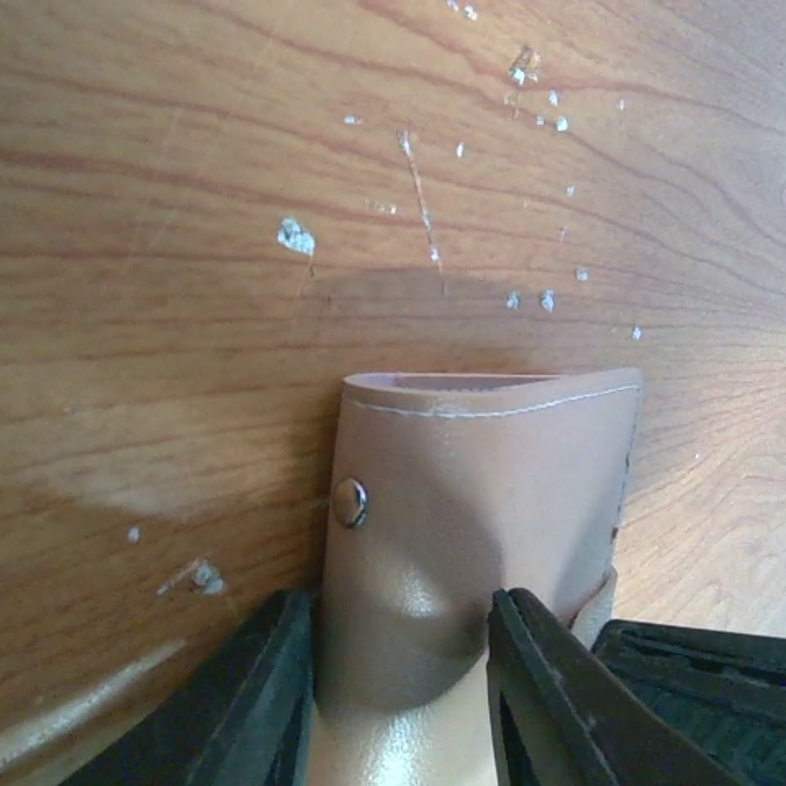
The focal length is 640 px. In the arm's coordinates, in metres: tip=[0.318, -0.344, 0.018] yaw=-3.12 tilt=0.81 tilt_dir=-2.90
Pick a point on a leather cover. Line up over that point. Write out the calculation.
Leather cover: pixel (493, 475)
Going straight down, the gripper lands at: (396, 629)
Offset right in the picture: about 0.011 m
Offset up in the picture: about 0.025 m
Picture right, in the arm's axes = (cos(yaw), sin(yaw)) = (cos(-3.12), sin(-3.12)) = (-1.000, -0.022)
Picture up, in the arm's axes = (-sin(yaw), cos(yaw)) = (0.022, -1.000)
Move = offset right * picture right + offset up * picture up = 0.011 * (-1.000, -0.022) + 0.025 * (0.022, -1.000) = (-0.010, -0.025) m
Target = tip + move = (0.318, -0.344) + (-0.010, -0.025) = (0.308, -0.369) m
Length of the move = sqrt((-0.010)^2 + (-0.025)^2) = 0.027 m
Lined up already (within 0.02 m)? 0.027 >= 0.02, so no
